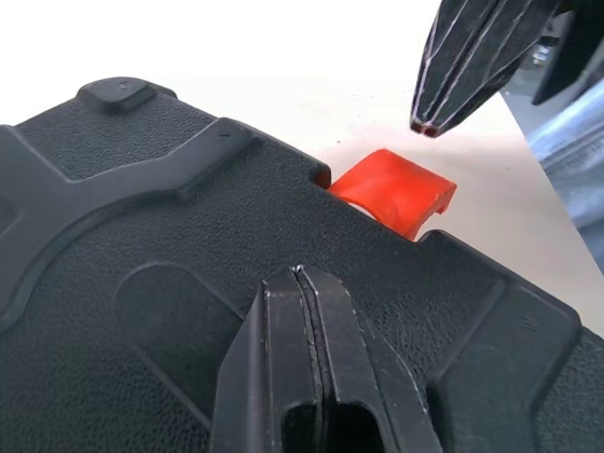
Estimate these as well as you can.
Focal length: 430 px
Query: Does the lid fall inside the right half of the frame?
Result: No
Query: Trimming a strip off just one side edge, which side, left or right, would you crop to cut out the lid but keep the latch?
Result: Left
